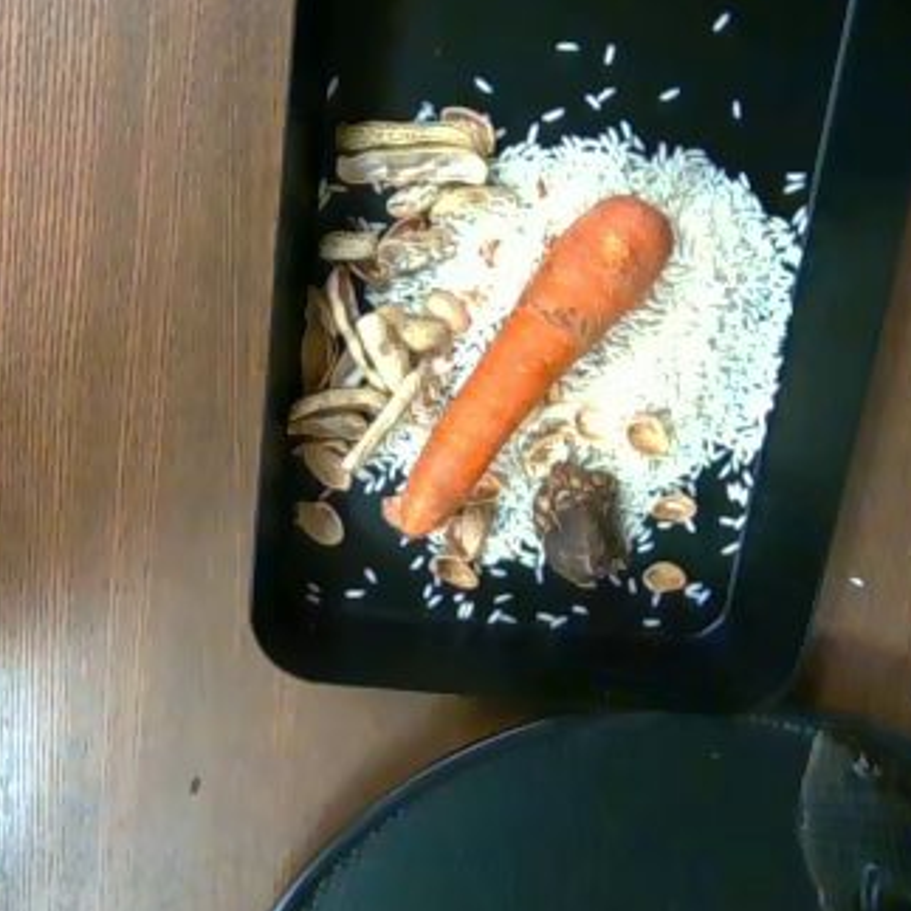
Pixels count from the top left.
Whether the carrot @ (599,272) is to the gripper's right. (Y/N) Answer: Y
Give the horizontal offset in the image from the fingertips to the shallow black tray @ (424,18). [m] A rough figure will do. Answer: 0.02 metres to the right.
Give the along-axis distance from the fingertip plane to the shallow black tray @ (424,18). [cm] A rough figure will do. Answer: 26 centimetres forward.
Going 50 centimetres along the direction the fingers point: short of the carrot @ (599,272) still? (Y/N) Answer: N
